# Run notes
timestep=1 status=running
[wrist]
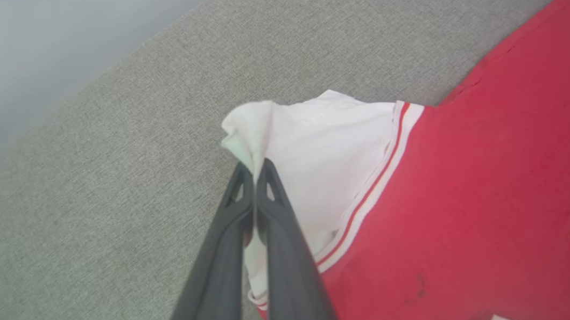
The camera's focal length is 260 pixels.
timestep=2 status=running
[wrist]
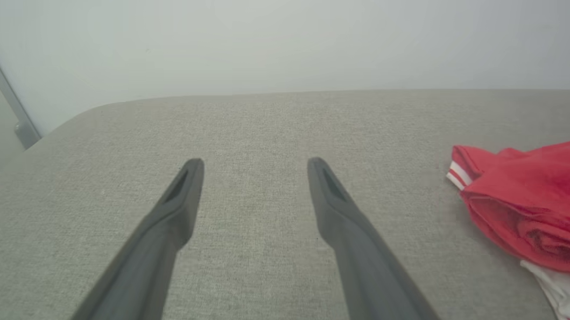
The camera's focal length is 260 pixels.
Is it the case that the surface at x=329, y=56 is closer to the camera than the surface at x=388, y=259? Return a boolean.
False
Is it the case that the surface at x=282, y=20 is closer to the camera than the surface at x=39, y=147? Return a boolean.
False
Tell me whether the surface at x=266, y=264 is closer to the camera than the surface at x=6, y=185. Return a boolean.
True
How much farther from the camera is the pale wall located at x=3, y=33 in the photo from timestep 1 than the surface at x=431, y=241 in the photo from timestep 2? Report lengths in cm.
3.8 centimetres.
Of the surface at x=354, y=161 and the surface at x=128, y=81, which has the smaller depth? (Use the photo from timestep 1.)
The surface at x=354, y=161.
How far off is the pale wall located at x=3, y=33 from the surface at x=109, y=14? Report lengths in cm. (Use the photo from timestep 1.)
11.4 centimetres.
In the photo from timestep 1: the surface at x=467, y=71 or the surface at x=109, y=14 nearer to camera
The surface at x=467, y=71.
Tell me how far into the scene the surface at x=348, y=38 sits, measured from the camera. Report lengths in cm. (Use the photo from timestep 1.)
22.5 centimetres.
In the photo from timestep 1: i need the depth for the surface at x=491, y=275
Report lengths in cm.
18.5 centimetres.
